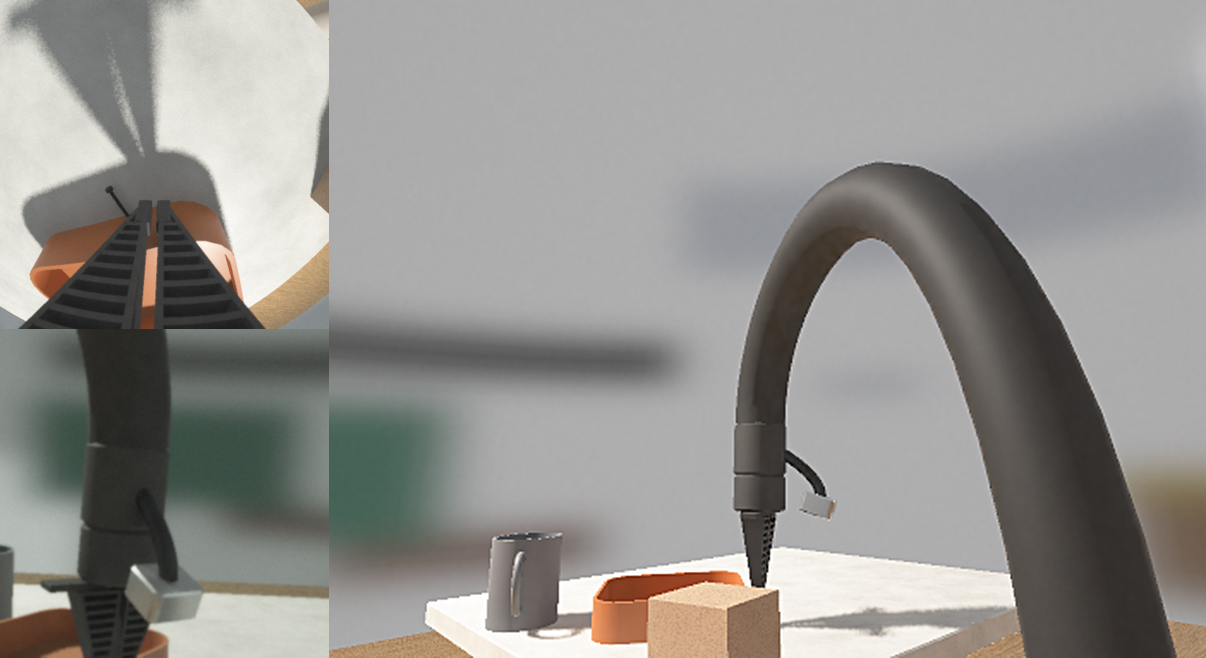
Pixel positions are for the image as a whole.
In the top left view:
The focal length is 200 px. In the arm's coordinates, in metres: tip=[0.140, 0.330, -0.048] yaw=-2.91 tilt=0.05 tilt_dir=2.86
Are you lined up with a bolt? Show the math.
Bolt: pixel (116, 199)
Spot straight below the gripper: (154, 189)
Gap right in the image: about -0.028 m
Gap up in the image: about -0.006 m
Image right, in the arm's axes = (cos(yaw), sin(yaw)) = (cos(-2.91), sin(-2.91)) = (-0.973, -0.230)
Image up, in the arm's axes = (-sin(yaw), cos(yaw)) = (0.230, -0.973)
Move = gap right * image right + gap up * image up = -0.028 * (-0.973, -0.230) + (-0.006) * (0.230, -0.973) = (0.026, 0.012) m
Goal = tip + move = (0.140, 0.330) + (0.026, 0.012) = (0.166, 0.342) m
Length of the move = sqrt(0.026^2 + 0.012^2) = 0.029 m
Lined up (within 0.02 m)? 0.029 >= 0.02, so no
